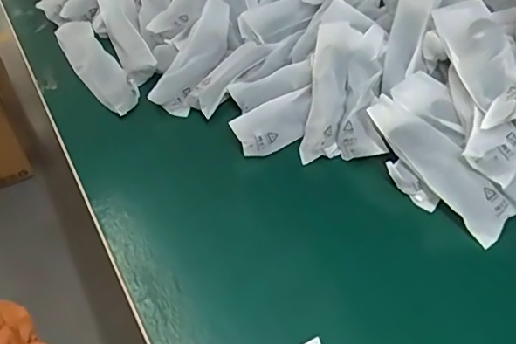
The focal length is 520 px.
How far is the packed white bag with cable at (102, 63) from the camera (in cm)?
62.0
